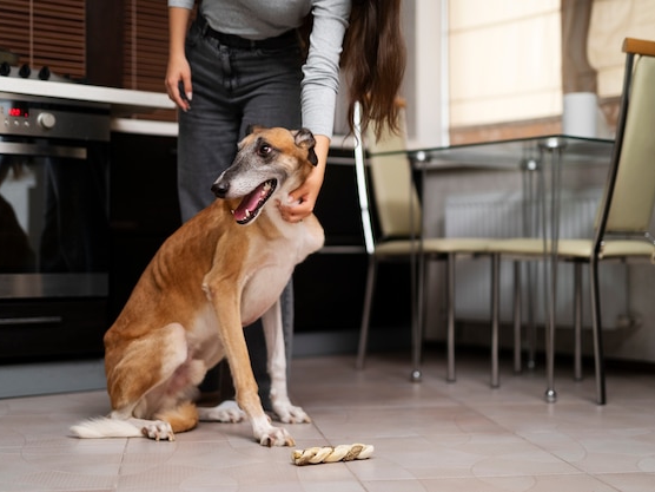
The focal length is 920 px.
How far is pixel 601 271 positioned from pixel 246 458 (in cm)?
217

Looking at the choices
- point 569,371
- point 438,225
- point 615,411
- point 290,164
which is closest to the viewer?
point 290,164

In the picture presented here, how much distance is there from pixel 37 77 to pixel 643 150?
203cm

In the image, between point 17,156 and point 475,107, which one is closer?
point 17,156

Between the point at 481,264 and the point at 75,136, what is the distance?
1972mm

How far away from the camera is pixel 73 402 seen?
298 centimetres

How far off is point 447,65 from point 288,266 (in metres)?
2.68

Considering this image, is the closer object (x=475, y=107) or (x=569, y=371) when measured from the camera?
(x=569, y=371)

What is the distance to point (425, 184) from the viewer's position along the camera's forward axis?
439 centimetres

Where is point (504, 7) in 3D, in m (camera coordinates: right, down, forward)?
(0.86, -1.15, 4.46)

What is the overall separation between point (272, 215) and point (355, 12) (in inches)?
25.5

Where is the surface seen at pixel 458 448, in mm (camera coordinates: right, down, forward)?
(322, 496, 2260)

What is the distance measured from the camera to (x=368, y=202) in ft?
13.0

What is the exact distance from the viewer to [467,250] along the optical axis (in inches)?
138

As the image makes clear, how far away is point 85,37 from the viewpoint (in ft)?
11.9

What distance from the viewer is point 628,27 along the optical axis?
3.87 m

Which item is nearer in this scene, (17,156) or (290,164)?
(290,164)

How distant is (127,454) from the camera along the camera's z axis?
2162 mm

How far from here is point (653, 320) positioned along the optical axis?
3710 millimetres

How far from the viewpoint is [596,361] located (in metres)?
2.96

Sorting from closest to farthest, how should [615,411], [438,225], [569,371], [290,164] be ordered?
[290,164] → [615,411] → [569,371] → [438,225]

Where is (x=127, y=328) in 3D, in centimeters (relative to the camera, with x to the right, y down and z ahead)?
(-53, 22, 244)

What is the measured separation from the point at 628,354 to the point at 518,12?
5.55 feet
